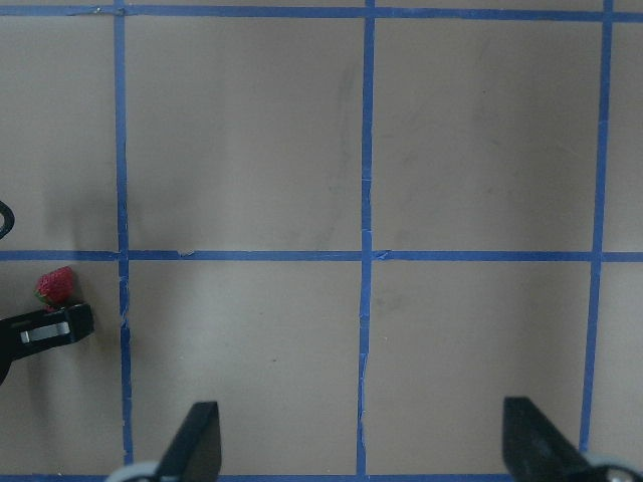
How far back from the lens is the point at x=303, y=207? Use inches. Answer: 18.3 inches
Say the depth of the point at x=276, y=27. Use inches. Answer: 17.8 inches
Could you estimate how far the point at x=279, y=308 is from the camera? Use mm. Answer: 473 millimetres
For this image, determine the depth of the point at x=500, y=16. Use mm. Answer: 453 millimetres
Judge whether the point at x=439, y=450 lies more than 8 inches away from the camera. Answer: yes
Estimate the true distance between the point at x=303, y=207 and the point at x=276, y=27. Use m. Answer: 0.176 metres
